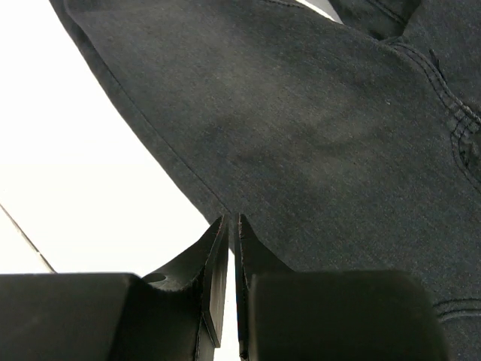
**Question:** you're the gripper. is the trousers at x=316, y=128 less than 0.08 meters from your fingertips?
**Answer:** no

